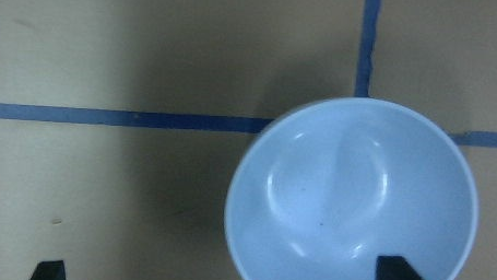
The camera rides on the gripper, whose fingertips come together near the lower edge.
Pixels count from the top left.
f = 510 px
Follow the gripper's pointing line: does it get within 5 cm of the blue bowl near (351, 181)?
No
Along the approach direction, how far is the blue bowl past the fingertips? Tell me briefly.
Looks like 15.3 cm.
